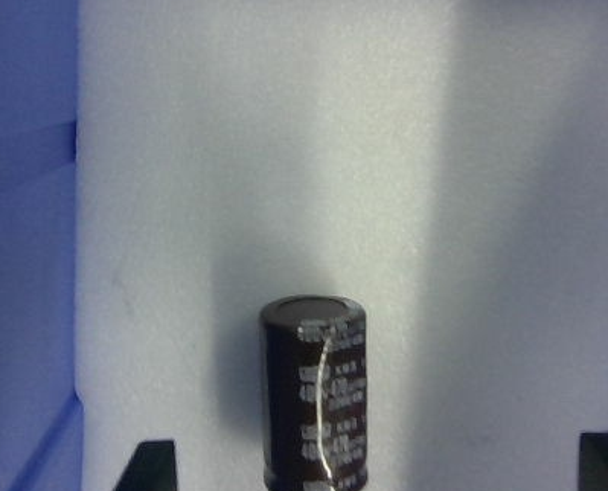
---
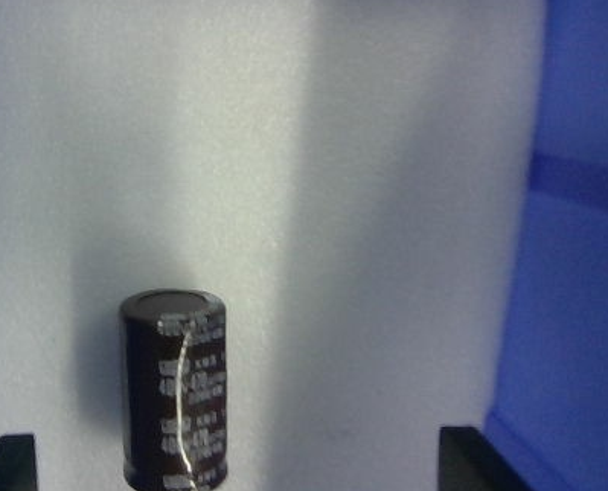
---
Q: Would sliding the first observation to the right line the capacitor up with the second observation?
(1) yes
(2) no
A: 2
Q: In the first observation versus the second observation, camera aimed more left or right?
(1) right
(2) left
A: 2
